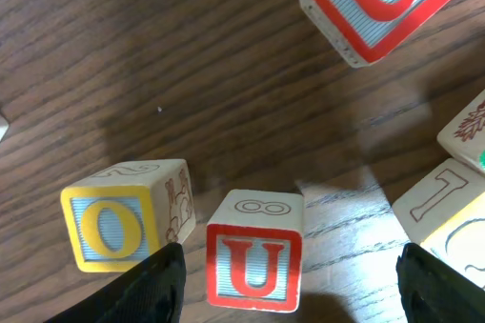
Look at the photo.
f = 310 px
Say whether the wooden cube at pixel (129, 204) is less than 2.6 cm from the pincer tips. no
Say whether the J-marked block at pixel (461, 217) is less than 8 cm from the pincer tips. yes
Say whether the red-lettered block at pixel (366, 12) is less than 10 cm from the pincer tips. yes
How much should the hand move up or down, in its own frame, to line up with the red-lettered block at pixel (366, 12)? up by 7.0 cm
